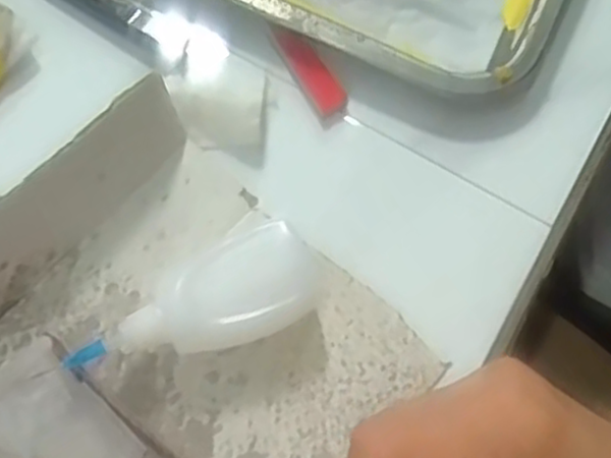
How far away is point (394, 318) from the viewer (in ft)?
1.109

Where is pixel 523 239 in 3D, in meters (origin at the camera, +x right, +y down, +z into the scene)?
(0.100, 0.005, 0.360)

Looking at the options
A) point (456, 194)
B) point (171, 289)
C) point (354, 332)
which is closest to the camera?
point (171, 289)

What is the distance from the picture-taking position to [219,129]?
14.15 inches

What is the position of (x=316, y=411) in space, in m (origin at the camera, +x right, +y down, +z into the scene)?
(0.004, 0.075, 0.318)

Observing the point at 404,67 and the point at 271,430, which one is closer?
the point at 271,430

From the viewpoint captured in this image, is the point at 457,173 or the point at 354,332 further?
the point at 457,173

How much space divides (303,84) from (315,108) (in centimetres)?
1.3

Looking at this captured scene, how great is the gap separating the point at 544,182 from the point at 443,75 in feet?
0.228

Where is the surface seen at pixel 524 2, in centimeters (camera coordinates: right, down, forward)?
(11.1, -11.5, 39.9)

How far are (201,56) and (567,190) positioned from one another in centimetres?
18.6

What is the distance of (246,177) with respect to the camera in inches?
14.20

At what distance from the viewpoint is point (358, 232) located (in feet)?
1.212

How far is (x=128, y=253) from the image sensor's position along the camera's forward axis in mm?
336

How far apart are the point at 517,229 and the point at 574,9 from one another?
0.131 meters

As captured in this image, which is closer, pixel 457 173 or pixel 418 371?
pixel 418 371

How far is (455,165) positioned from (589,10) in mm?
126

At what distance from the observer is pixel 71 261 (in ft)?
1.085

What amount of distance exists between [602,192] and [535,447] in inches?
20.72

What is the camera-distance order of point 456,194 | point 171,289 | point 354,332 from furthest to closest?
point 456,194
point 354,332
point 171,289

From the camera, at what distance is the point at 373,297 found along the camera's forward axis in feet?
1.119

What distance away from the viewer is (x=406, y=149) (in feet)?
1.222

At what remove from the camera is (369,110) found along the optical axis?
37.5cm
